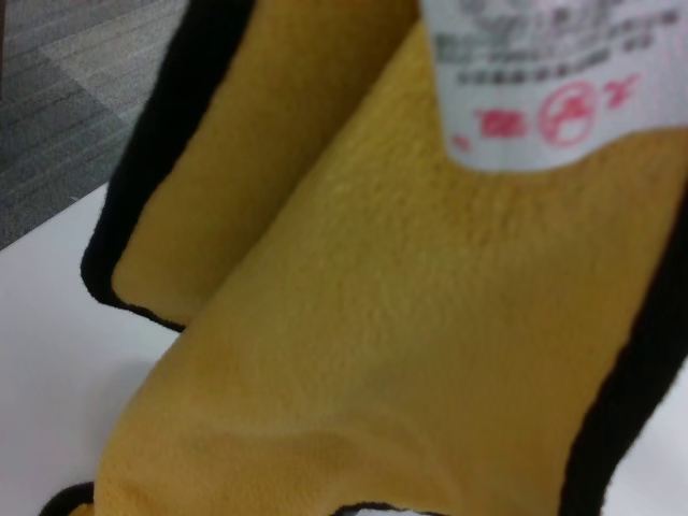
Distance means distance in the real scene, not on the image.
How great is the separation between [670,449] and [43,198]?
1.164m

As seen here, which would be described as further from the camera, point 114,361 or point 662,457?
point 662,457

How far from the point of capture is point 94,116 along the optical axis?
4.544 ft

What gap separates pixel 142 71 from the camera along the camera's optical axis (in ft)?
4.950

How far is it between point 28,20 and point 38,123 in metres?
0.278

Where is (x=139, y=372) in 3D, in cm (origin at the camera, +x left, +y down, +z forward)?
(8.7, 4.6, 26.8)

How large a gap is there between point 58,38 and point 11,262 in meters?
1.366

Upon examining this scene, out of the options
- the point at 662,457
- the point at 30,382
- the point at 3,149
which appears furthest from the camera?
the point at 3,149

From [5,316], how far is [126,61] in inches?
54.52

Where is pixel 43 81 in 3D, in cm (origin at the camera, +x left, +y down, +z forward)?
(63.9, -37.1, 136.5)

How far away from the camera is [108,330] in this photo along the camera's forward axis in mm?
271

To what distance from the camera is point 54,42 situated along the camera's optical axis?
1.427m

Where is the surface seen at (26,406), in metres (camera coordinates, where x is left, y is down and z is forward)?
(0.120, 0.054, 0.243)

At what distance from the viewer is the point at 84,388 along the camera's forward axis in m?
0.255

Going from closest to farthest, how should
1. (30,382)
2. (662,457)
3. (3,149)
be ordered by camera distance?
1. (30,382)
2. (662,457)
3. (3,149)

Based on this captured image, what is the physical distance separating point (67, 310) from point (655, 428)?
0.344 meters

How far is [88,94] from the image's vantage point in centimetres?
140.6

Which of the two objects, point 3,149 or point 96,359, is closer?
point 96,359

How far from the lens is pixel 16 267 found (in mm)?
267

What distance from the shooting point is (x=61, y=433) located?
0.243 metres

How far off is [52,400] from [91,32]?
57.02 inches

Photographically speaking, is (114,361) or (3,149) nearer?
(114,361)

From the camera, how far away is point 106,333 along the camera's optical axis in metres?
0.270
